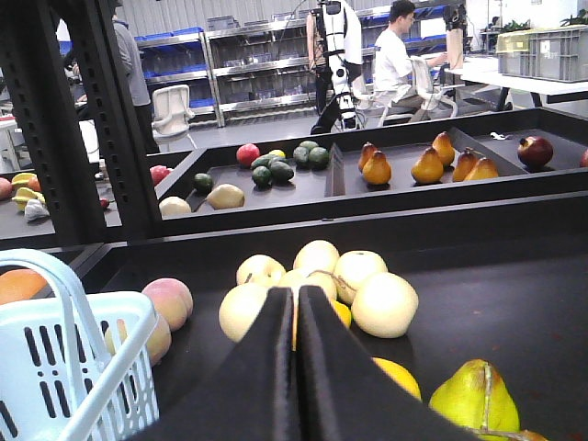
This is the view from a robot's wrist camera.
One statement says the yellow-green pear is right of the image centre; another says it is left. Which should be accepted, the first or the second? Answer: The first.
Should someone who says the yellow-green pear appears right of the gripper in the wrist camera view be corrected? Answer: No.
